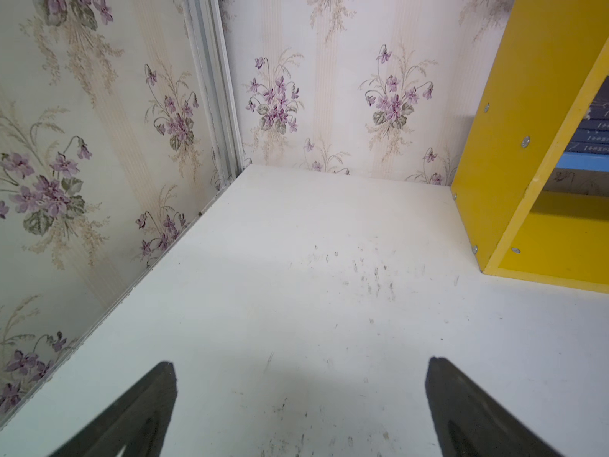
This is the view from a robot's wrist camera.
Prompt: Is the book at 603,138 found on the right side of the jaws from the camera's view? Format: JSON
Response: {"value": true}

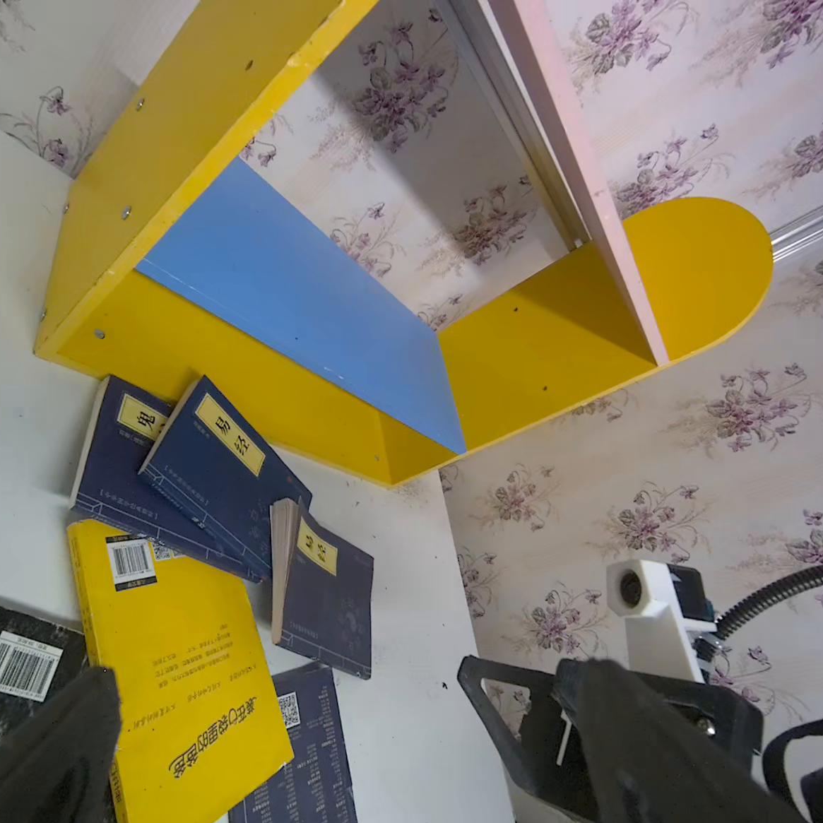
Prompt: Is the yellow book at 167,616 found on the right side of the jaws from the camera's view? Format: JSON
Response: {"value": false}

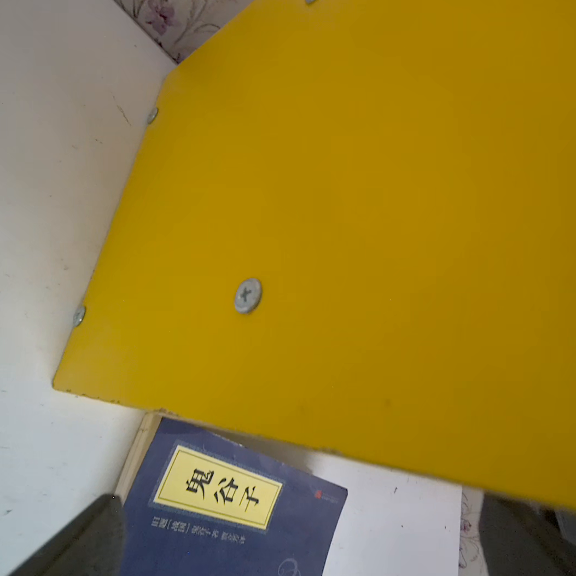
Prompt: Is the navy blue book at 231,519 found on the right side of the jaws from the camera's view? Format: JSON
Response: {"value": false}

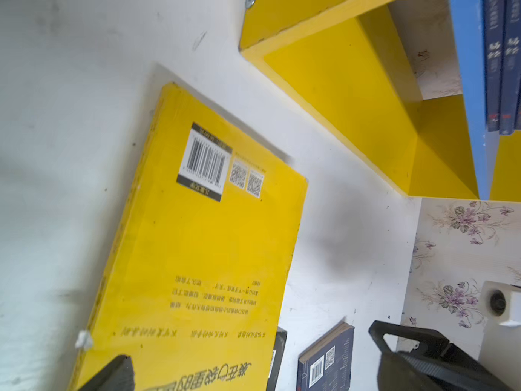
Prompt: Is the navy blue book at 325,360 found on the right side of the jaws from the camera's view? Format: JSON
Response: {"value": true}

